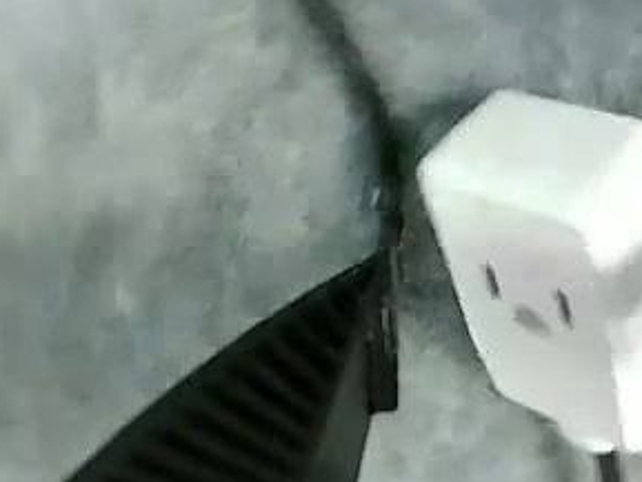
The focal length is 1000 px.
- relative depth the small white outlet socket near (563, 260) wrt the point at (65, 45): -2.3 cm
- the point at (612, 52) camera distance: 13.6 cm
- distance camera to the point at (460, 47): 13.7 cm
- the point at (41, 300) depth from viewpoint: 16.6 cm
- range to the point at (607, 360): 12.6 cm
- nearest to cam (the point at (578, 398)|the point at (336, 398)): the point at (336, 398)
